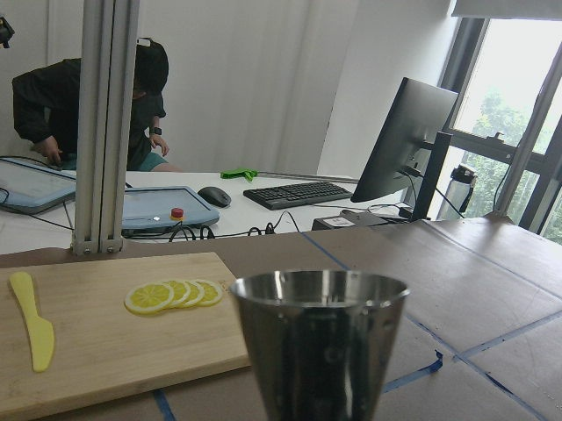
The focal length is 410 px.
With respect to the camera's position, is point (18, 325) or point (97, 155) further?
point (97, 155)

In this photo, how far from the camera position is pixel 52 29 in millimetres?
2057

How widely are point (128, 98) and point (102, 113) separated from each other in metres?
0.040

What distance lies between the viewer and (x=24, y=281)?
48.6cm

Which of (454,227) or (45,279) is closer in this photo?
(45,279)

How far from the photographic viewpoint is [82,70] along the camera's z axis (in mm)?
512

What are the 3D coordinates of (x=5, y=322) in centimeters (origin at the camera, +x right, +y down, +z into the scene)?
(-28.9, 11.5, 42.6)

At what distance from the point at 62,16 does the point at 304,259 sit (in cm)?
205.4

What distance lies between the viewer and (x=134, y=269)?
22.51 inches

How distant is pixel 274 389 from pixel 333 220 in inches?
34.96

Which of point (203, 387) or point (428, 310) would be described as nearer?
point (203, 387)

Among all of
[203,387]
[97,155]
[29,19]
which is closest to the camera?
[203,387]

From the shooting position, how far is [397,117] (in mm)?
953

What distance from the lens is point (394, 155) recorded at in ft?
3.495

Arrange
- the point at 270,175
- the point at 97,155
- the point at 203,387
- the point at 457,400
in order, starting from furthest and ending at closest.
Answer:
the point at 270,175 > the point at 97,155 > the point at 457,400 > the point at 203,387

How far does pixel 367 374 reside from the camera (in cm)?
19.7

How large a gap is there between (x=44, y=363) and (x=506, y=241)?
43.09 inches

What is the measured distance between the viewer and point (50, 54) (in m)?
2.096

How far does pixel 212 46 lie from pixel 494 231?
6.767 ft

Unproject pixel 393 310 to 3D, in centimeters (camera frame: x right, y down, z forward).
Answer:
(5.5, 4.8, 19.9)

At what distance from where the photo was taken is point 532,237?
118.3 cm

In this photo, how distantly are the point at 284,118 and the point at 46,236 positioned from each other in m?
2.002

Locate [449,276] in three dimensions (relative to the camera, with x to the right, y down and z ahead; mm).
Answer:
(332, 127, 809)
